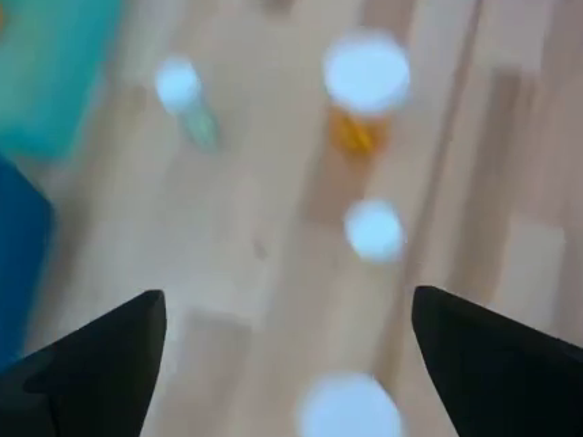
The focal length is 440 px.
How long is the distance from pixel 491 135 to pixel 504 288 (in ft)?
0.341

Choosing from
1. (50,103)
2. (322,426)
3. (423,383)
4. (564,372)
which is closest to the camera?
(564,372)

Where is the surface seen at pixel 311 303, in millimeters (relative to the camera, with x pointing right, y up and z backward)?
(12, -55, -288)

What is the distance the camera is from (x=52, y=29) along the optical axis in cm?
36.6

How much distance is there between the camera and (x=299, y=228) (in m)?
0.302

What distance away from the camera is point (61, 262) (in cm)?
30.5

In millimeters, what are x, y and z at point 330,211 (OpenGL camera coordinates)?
(26, 5, -304)

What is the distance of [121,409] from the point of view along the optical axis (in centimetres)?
7.6

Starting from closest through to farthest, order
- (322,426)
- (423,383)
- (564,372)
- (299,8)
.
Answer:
(564,372)
(322,426)
(423,383)
(299,8)

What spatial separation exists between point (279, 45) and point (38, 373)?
1.070 ft

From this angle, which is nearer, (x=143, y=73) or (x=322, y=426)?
(x=322, y=426)

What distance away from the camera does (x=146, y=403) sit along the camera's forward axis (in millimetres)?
89

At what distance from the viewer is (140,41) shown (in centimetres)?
35.5

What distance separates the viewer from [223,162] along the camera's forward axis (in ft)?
1.048

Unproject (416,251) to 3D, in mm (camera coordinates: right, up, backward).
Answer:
(79, -22, -292)

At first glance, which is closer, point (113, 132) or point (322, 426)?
point (322, 426)

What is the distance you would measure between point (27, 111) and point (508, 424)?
38.8cm

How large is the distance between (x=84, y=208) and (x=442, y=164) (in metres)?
0.257

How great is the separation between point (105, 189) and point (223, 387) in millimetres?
168

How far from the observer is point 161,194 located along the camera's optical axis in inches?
12.41

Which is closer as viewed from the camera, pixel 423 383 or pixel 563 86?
pixel 423 383

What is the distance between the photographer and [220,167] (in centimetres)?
31.8

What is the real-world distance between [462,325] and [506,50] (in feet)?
1.002
